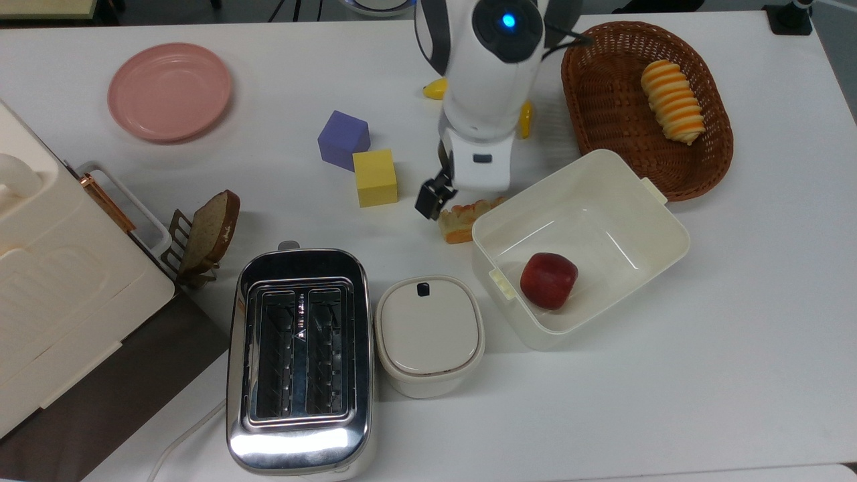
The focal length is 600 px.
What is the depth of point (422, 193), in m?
0.766
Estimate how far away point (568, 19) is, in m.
0.636
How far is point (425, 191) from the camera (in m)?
0.758
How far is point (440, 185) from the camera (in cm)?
75.9
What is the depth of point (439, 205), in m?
0.800
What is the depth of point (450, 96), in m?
0.640
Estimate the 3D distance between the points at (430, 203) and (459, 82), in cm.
20.8
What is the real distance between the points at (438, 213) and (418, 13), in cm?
27.6
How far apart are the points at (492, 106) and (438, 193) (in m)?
0.177
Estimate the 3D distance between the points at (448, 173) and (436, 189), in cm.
2.5
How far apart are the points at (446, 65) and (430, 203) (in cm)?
19.9
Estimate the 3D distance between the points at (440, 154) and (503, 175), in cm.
10.9
